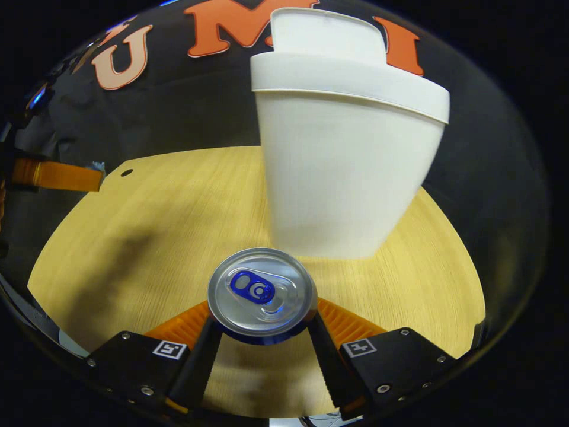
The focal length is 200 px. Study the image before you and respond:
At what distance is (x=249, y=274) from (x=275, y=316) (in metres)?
0.033

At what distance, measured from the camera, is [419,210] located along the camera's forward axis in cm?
34.1

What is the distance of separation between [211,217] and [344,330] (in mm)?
246

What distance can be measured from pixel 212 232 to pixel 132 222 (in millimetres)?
170

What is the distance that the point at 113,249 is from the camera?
20.7 cm

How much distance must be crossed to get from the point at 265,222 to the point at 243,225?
0.106 feet

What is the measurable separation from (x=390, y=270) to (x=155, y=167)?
0.585m

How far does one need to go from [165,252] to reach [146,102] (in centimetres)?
49.4

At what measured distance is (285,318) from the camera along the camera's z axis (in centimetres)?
9.4

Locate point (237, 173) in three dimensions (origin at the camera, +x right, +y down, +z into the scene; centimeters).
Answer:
(-9.4, -9.5, 37.7)

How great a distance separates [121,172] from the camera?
1.369 feet

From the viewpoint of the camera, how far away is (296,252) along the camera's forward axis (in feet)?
0.777

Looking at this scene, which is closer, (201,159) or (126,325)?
(126,325)

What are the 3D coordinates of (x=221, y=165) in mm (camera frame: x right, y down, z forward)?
(-142, -125, 406)

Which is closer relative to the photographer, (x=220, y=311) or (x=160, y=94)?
(x=220, y=311)

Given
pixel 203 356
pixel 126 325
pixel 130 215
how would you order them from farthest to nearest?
pixel 130 215 > pixel 126 325 > pixel 203 356

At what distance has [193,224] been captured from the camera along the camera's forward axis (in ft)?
0.854

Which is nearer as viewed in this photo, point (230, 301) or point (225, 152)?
point (230, 301)

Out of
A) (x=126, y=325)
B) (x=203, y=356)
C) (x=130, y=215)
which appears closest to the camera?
(x=203, y=356)

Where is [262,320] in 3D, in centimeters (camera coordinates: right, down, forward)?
(-1.1, 6.9, 9.2)

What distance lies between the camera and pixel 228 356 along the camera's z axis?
4.97 inches

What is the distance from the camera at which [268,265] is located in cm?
11.3

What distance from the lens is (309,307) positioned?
0.099 meters
